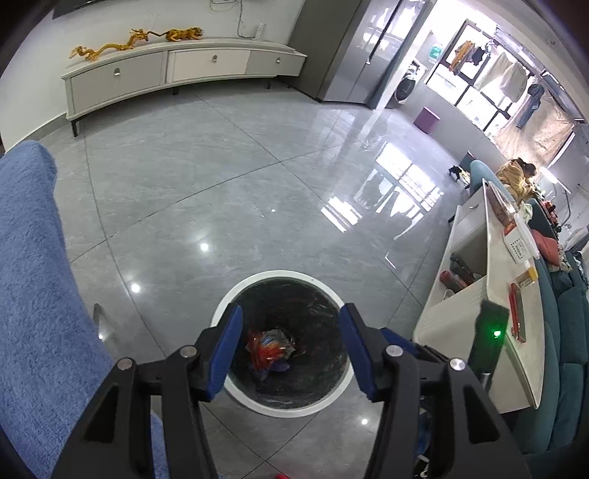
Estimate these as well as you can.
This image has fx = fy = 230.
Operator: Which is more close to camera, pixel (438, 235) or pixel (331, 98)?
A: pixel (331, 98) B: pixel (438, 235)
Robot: B
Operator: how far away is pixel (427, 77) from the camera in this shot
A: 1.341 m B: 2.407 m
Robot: B
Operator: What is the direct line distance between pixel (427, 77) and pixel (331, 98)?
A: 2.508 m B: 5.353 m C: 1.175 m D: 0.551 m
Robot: A
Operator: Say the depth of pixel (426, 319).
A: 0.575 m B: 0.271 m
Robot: A
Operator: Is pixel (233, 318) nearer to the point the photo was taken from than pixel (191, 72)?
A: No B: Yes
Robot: B
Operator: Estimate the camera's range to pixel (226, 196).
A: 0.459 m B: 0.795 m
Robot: B
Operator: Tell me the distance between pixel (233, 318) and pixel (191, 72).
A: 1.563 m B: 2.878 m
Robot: A
